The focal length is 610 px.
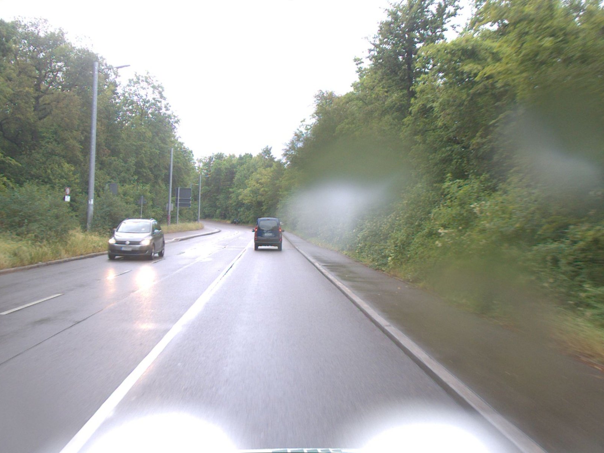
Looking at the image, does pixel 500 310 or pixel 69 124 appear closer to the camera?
pixel 500 310

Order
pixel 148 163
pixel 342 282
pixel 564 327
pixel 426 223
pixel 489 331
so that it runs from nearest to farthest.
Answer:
pixel 564 327 < pixel 489 331 < pixel 342 282 < pixel 426 223 < pixel 148 163

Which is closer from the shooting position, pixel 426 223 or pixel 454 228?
pixel 454 228

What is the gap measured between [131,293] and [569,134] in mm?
8892

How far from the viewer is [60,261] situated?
835 inches

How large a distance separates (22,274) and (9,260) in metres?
1.48

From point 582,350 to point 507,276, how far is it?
398 cm

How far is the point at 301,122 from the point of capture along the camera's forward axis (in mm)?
66995

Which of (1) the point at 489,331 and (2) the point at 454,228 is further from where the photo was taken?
(2) the point at 454,228

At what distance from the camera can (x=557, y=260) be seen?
31.4 ft

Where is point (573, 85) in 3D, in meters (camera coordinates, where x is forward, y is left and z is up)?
(9.27, -4.09, 2.03)

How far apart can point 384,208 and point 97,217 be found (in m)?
15.9

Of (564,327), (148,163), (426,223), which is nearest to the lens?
(564,327)

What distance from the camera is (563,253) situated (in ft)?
27.0

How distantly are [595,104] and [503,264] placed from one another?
308 cm

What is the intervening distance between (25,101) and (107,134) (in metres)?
16.5

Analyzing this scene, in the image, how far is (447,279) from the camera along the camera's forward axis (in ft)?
41.5

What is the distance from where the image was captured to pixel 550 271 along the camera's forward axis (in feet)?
28.5

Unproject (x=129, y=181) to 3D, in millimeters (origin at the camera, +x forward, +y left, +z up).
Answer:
(59827, 17040, 4294)

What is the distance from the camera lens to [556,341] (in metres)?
7.65

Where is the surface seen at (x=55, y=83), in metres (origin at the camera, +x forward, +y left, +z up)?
(50.33, 20.54, 11.31)

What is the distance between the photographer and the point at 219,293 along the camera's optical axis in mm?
12886

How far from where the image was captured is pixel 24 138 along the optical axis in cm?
5068
